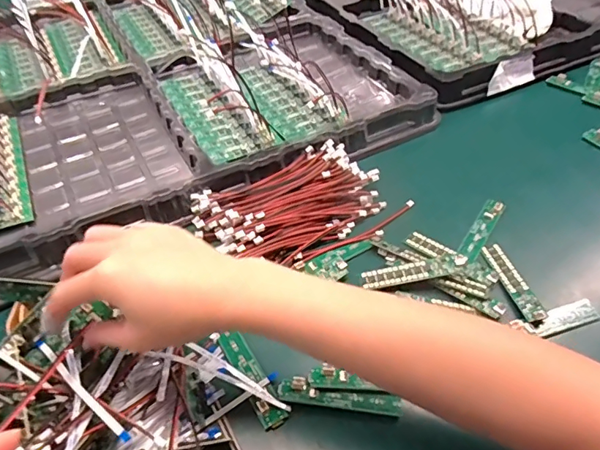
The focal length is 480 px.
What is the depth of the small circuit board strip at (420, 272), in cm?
40.1
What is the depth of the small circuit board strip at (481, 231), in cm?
44.1
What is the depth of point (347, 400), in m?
0.33
